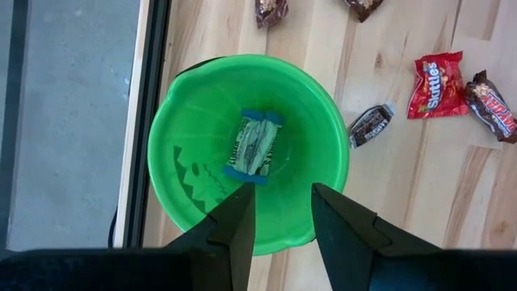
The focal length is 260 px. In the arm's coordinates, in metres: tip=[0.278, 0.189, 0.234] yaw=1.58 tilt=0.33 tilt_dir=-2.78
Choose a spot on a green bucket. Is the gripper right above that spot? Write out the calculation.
Green bucket: at (323, 137)
Where the gripper would land: (290, 155)
Gap right in the picture ≈ 0.031 m
Gap up in the picture ≈ 0.023 m
Picture right, in the arm's axes = (cos(yaw), sin(yaw)) = (cos(1.58), sin(1.58)) = (-0.009, 1.000)
Picture up, in the arm's axes = (-sin(yaw), cos(yaw)) = (-1.000, -0.009)
Move = gap right · picture right + gap up · picture up = 0.031 · (-0.009, 1.000) + 0.023 · (-1.000, -0.009) = (-0.023, 0.031) m
Target = tip + move = (0.278, 0.189) + (-0.023, 0.031) = (0.255, 0.220) m
Length of the move = √((-0.023)² + 0.031²) = 0.039 m
Lined up (within 0.02 m)? 0.039 ≥ 0.02, so no
